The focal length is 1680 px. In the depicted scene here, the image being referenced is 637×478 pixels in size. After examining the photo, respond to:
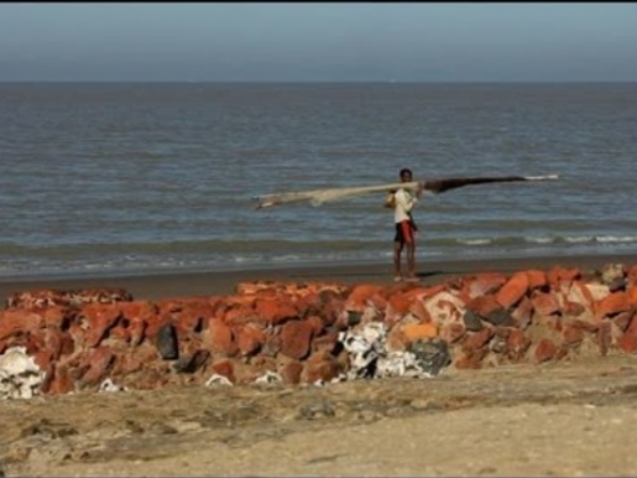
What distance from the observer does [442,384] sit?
41.4 feet

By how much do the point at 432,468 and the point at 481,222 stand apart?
23.3 meters

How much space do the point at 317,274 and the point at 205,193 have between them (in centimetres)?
1679

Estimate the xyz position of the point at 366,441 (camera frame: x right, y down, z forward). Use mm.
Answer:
(289, 1212, 10087)

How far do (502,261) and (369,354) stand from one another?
38.6 ft

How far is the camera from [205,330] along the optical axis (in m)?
13.0

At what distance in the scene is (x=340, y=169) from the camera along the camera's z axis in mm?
49939

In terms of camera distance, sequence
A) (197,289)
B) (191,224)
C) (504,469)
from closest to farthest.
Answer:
(504,469), (197,289), (191,224)

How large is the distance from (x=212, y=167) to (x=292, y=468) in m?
39.9

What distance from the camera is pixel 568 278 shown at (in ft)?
46.6

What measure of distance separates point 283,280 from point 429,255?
538 centimetres

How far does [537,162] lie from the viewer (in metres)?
53.7

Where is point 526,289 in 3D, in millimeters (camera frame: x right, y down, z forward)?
(1711, 413, 13864)

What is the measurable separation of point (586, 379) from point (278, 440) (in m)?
3.21

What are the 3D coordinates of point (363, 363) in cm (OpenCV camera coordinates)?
(35, 98, 1328)

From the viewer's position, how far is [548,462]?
9.21 m

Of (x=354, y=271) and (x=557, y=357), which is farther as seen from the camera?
(x=354, y=271)

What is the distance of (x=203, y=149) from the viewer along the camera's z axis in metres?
58.6

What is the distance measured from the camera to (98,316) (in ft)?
42.0

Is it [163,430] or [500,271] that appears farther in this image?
[500,271]

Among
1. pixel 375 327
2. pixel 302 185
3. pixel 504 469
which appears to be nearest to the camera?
pixel 504 469

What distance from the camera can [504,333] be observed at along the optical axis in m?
13.6

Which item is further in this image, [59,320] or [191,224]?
[191,224]
